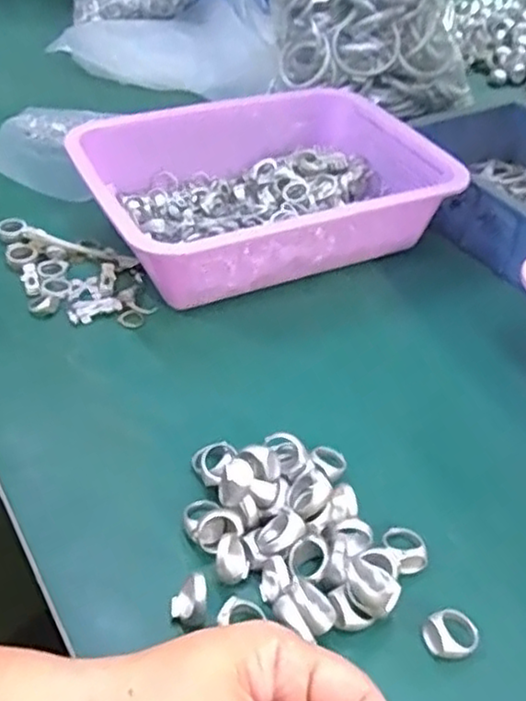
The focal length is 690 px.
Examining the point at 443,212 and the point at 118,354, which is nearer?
the point at 118,354

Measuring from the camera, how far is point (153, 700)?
0.22m

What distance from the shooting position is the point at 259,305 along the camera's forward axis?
22.00 inches

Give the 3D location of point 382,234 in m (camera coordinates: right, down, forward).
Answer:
(0.103, -0.100, 0.597)

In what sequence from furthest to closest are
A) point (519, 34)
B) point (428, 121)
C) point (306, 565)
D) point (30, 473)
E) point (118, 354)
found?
point (519, 34) → point (428, 121) → point (118, 354) → point (30, 473) → point (306, 565)

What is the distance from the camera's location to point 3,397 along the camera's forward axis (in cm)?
47.1

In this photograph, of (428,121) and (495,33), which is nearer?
(428,121)

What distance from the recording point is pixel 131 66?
2.910 feet

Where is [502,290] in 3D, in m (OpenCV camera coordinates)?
(0.210, -0.053, 0.605)

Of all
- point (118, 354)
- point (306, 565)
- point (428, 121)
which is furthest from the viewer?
point (428, 121)

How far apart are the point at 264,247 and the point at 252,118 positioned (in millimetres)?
186

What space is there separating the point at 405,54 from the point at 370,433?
0.46 metres

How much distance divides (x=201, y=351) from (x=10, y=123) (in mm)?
358

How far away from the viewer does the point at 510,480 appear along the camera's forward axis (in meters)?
0.47

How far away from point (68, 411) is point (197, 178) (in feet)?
0.99

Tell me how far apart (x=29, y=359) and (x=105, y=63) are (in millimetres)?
521

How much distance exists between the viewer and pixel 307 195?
59.4 cm

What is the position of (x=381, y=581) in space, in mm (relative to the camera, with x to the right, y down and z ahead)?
(61, 120, 357)

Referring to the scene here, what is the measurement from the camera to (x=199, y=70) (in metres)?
0.90

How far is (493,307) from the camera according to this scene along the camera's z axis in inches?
23.22

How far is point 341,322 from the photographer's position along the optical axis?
55.4 cm

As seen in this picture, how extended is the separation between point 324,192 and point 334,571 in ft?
1.15

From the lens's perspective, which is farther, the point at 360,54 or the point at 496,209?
the point at 360,54
